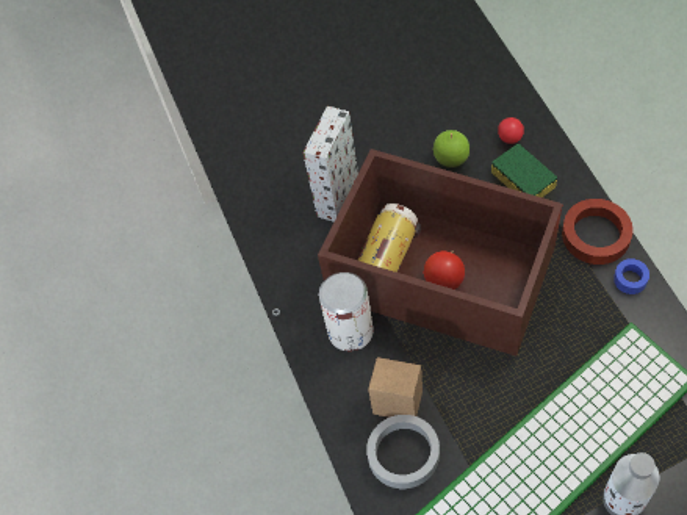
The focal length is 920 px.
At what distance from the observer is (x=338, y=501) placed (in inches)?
83.95

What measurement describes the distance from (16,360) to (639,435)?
169.4 centimetres

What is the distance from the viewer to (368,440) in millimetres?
1258

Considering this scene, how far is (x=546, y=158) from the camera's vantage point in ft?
4.970

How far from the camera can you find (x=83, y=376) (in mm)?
2376

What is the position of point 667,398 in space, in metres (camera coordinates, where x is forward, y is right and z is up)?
(1.249, 0.456, -0.198)

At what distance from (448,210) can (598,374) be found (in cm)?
34.9

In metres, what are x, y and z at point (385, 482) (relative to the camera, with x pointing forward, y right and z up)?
(1.239, 0.057, -0.304)

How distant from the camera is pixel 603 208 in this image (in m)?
1.425

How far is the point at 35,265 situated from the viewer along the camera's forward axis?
101.08 inches

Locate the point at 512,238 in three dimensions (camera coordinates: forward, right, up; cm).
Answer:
(142.7, 26.4, 3.0)

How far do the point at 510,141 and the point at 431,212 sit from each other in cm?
19.2

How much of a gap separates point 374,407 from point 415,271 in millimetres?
242

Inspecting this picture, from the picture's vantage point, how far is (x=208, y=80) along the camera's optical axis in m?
1.670

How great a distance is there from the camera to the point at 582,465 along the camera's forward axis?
1.214 meters

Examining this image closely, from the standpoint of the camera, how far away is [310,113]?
161.1cm

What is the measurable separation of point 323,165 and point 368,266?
0.573ft
